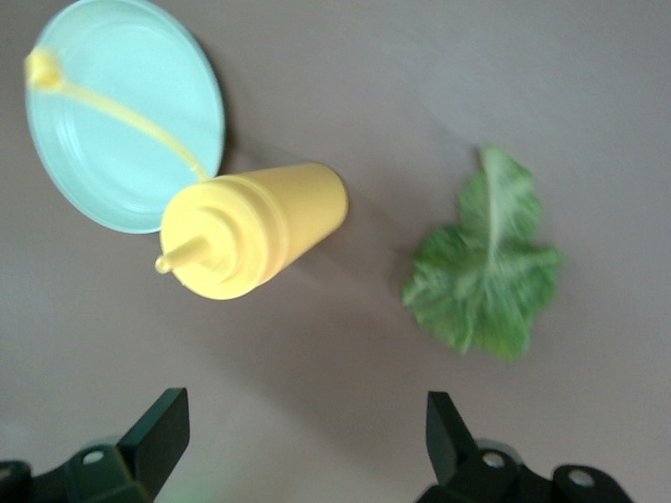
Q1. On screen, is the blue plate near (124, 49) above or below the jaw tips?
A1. above

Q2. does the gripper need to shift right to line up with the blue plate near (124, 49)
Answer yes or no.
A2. no

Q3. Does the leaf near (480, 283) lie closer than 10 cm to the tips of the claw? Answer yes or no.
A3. no

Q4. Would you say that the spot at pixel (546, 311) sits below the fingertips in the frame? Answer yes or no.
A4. no

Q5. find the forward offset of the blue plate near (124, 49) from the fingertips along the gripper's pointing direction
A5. 0.219 m

